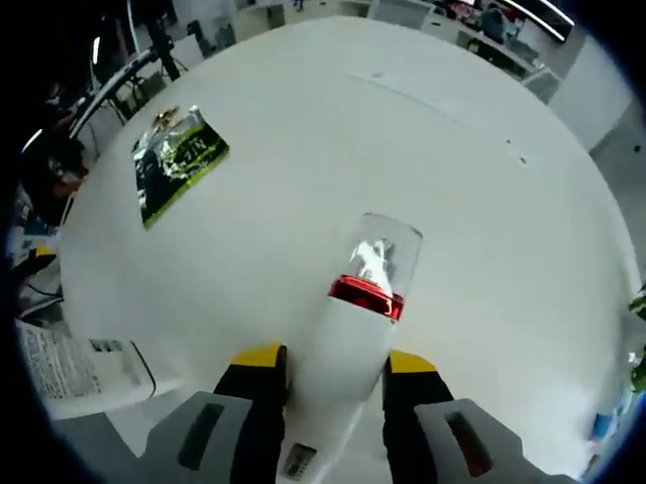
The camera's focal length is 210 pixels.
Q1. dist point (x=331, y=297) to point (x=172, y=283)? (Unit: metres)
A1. About 0.135 metres.

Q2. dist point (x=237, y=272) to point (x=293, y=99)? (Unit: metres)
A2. About 0.201 metres.

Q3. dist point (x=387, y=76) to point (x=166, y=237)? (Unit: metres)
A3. About 0.334 metres.

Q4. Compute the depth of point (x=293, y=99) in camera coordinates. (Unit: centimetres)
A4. About 19.8 centimetres.

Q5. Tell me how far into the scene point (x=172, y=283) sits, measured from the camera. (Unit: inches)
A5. About 5.3 inches.

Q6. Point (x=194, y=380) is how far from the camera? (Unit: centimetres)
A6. About 11.2 centimetres.

